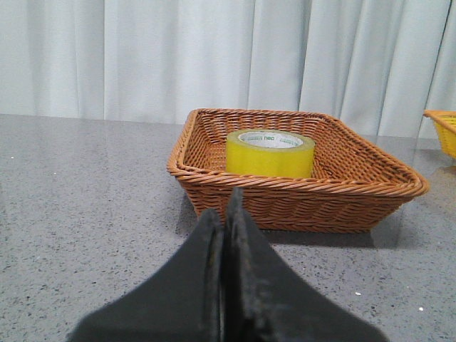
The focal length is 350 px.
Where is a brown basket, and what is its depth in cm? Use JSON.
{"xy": [299, 203], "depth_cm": 31.2}
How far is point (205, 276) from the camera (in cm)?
7.3
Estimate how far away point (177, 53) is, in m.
0.738
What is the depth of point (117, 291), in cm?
25.4
